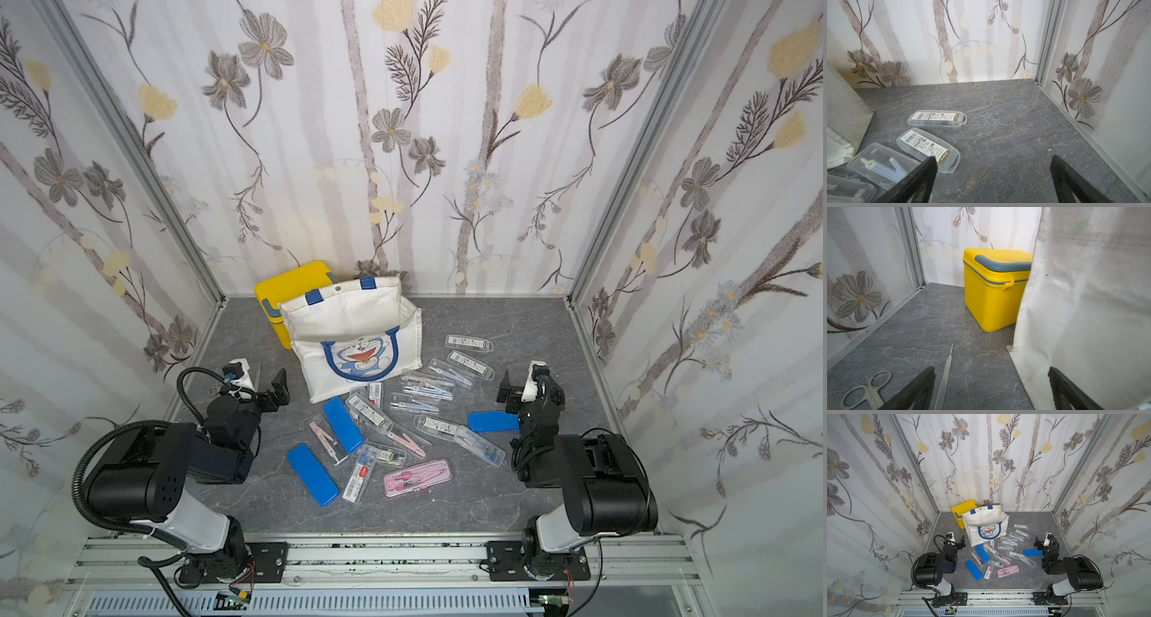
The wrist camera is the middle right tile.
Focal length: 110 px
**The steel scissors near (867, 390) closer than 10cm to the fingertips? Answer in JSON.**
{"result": false}

